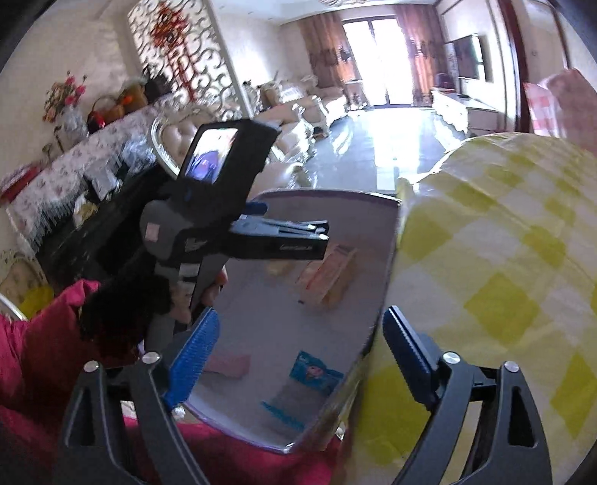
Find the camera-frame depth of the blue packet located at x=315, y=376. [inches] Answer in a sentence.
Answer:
The distance between the lens and the blue packet located at x=315, y=376 is 9.6 in.
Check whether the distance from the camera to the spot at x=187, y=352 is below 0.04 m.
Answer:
no
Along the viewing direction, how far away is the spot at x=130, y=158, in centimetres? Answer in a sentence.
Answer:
From the lens, the spot at x=130, y=158 is about 113.6 cm away.
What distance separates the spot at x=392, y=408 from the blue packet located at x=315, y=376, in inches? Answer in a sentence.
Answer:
The distance from the spot at x=392, y=408 to the blue packet located at x=315, y=376 is 5.9 in.
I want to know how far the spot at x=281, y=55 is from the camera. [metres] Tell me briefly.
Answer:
The depth of the spot at x=281, y=55 is 3.384 m.
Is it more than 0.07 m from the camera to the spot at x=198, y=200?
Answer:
yes
